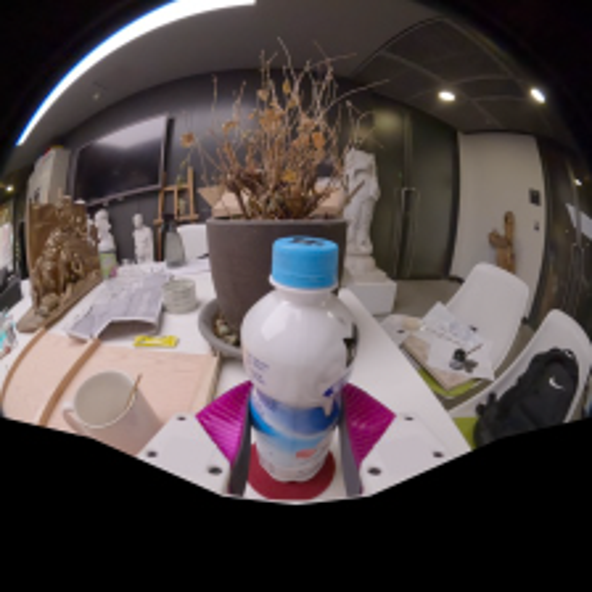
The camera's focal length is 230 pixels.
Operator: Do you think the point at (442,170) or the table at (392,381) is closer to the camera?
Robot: table at (392,381)
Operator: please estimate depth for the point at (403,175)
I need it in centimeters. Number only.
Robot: 258.1
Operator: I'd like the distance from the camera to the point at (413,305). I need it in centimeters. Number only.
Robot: 240.7
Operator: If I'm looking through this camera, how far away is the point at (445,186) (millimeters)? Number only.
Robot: 2724
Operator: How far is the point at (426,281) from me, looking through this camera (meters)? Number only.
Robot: 3.252
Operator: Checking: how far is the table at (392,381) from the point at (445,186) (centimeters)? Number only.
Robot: 371.3
